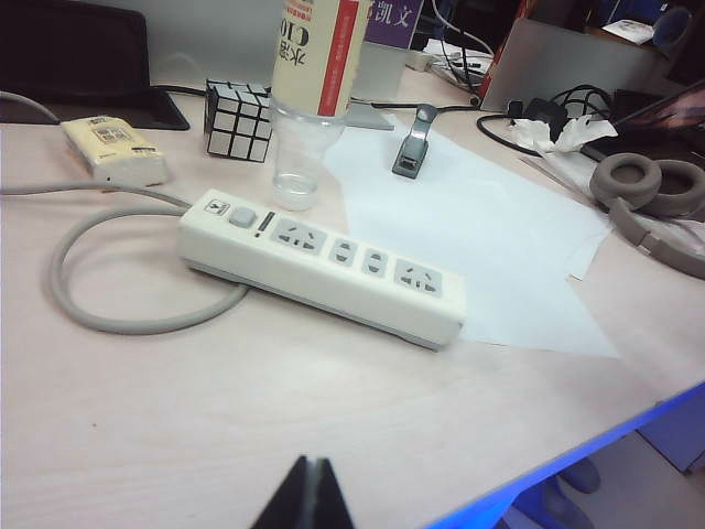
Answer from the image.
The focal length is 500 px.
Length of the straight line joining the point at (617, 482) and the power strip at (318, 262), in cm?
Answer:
123.1 cm.
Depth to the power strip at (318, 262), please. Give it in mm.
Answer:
323 mm.
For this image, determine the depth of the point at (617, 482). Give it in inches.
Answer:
48.2 in.
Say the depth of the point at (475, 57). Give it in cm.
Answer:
115.6 cm.
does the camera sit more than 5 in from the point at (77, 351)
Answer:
Yes.
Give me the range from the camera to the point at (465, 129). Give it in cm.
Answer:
80.9 cm.
